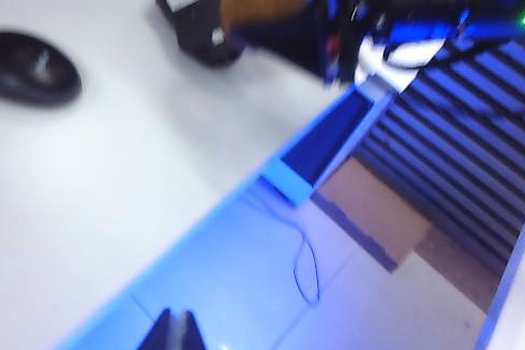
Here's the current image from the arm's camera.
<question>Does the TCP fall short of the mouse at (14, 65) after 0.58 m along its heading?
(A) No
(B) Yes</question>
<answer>A</answer>
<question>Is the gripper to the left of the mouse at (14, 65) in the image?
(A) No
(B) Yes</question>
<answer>A</answer>
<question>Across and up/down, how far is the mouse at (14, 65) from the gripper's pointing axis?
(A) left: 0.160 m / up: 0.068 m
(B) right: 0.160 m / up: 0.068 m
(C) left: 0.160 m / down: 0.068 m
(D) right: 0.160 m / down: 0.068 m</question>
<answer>C</answer>
